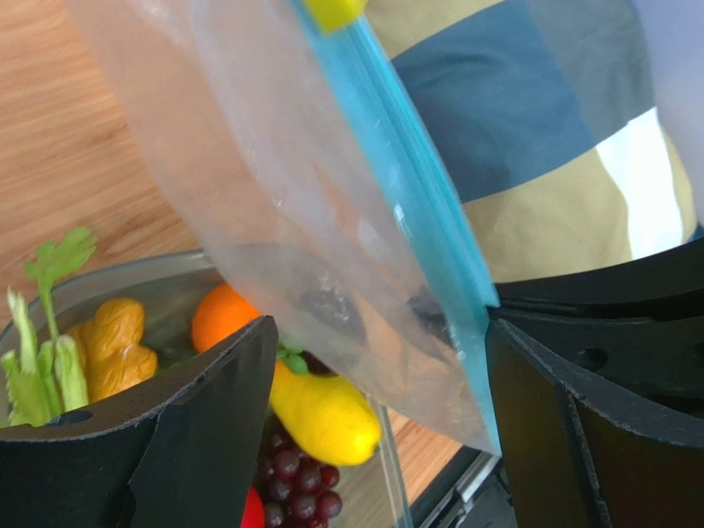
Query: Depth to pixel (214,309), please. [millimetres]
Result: about 362 mm
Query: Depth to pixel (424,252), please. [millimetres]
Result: about 158 mm
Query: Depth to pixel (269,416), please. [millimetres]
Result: about 408 mm
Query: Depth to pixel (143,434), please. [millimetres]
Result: about 68 mm
